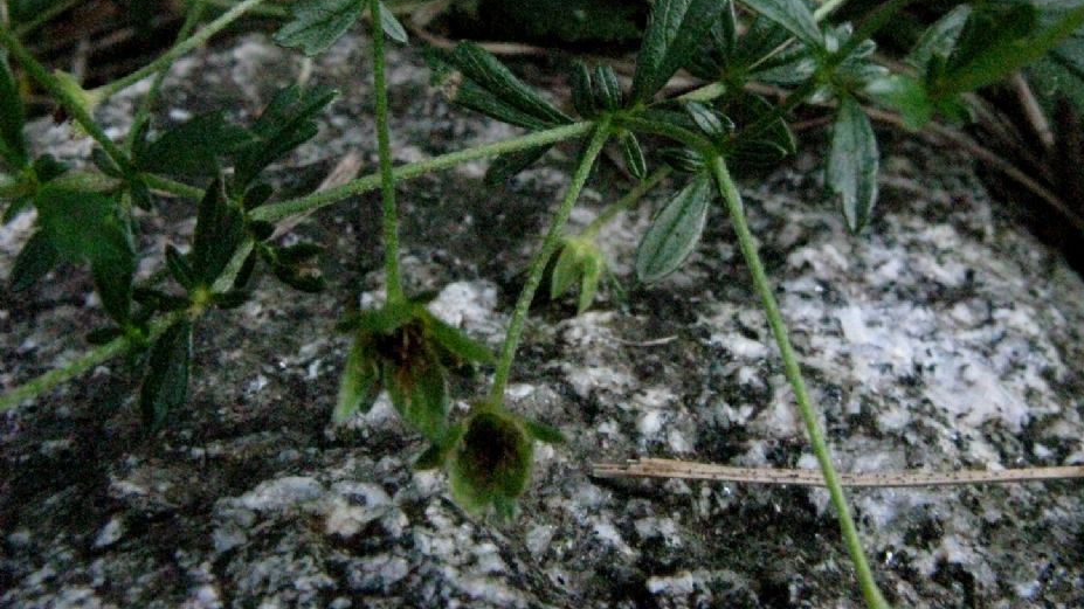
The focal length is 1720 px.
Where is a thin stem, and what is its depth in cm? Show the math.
Location: (419, 171)
Edge pixels: (249, 216), (589, 123)
Size in the image = sqrt((589 - 249)**2 + (216 - 123)**2) = 352 px
Physical size ~ 3.0 cm
Depth = focal length * physical size / size in the image = 1720 * 3.0 / 352 = 14.7 cm
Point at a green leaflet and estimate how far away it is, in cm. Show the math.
Location: (854, 164)
Edge pixels: (849, 97), (857, 230)
Size in the image = sqrt((857 - 849)**2 + (230 - 97)**2) = 133 px
Physical size ~ 1.1 cm
Depth = focal length * physical size / size in the image = 1720 * 1.1 / 133 = 14.2 cm
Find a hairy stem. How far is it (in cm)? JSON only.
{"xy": [386, 160], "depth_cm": 13.9}
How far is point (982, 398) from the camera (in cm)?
15.6
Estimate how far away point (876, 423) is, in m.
0.151
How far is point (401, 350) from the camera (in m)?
0.131
